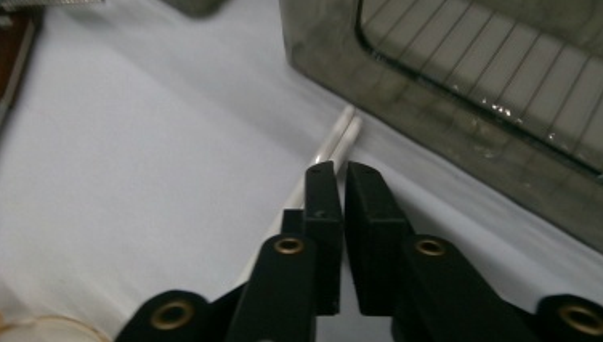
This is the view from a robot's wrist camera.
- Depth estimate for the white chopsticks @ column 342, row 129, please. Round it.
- 13 cm
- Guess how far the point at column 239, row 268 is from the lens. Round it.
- 11 cm
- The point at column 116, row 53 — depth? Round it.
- 15 cm
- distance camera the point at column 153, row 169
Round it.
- 13 cm
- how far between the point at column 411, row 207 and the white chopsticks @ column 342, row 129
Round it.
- 4 cm
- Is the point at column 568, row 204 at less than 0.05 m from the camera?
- No
